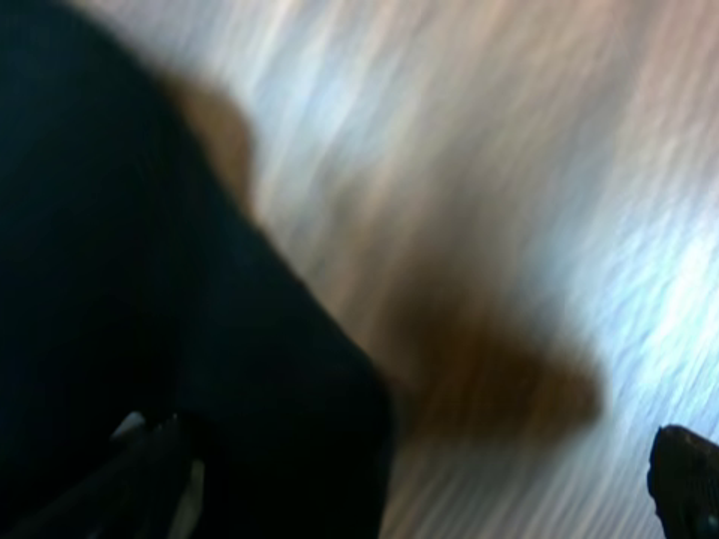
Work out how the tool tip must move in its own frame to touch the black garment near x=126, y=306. Left 2.3 inches, up 0.9 inches and forward 0.6 inches.
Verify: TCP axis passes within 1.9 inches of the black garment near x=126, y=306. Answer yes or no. No.
